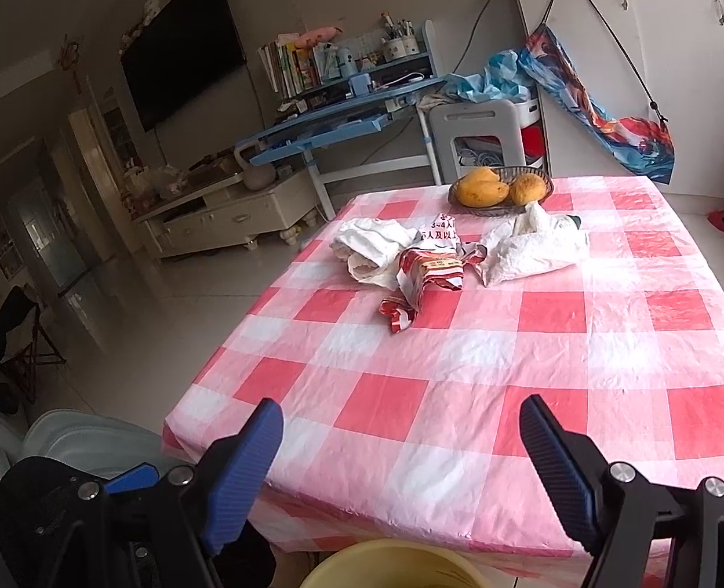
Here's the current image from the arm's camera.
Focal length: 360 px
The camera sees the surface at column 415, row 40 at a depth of 1.13 m.
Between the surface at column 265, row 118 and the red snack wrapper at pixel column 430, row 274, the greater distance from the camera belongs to the surface at column 265, row 118.
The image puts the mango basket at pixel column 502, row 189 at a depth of 0.42 m.
